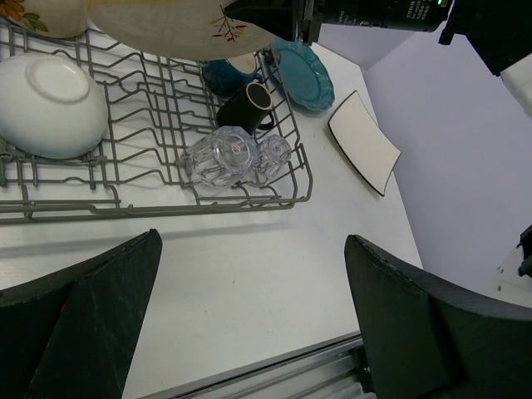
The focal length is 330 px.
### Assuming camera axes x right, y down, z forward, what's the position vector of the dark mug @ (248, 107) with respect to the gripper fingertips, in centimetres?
-1.9, -15.9, 34.0

